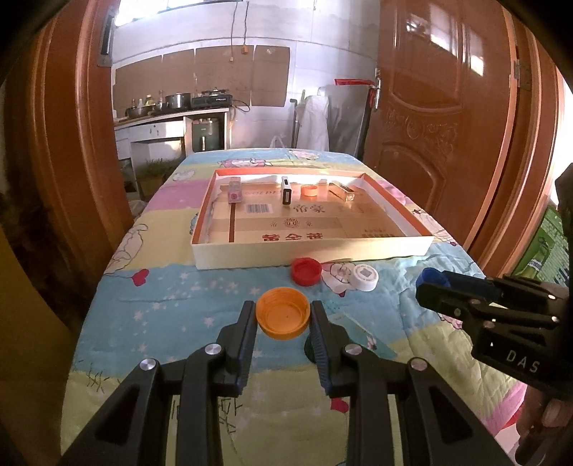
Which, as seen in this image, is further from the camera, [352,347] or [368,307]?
[368,307]

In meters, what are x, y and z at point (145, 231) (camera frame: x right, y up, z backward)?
(-0.190, 0.026, -0.258)

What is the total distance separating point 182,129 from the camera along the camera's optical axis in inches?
54.11

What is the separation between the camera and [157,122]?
126.2cm

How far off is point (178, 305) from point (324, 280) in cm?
14.2

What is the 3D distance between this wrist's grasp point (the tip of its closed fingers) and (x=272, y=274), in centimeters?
9.3

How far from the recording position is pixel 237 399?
12.4cm

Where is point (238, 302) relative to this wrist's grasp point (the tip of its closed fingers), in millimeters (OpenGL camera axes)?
(-41, -12, -61)

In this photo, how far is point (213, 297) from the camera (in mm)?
192

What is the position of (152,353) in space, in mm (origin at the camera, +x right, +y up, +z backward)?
(-105, -82, -138)

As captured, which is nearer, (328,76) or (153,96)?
(153,96)

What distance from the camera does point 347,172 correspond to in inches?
16.11

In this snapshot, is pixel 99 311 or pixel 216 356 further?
pixel 99 311

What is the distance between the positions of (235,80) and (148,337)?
7.217 feet

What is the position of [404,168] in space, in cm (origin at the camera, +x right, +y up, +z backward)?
(51.0, 34.5, -78.2)

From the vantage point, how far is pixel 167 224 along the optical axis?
0.28m

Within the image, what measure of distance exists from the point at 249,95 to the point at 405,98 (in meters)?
1.55

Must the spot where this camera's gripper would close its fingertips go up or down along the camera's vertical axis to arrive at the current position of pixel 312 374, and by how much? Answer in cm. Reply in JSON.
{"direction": "down", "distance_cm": 5.7}

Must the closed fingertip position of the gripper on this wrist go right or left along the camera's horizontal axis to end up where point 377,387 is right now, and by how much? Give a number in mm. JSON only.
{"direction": "right", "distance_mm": 31}

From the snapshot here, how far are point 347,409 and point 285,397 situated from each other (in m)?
0.05

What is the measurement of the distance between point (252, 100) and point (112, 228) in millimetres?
2038

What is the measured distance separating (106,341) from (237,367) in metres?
0.16

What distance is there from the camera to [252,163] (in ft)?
1.66

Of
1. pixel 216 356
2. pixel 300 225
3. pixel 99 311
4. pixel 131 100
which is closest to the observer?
pixel 216 356

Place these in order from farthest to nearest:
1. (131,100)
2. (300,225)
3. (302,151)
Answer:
(131,100)
(302,151)
(300,225)

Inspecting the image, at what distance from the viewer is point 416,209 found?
387 millimetres

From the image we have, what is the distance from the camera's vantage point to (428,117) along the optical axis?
0.57 m
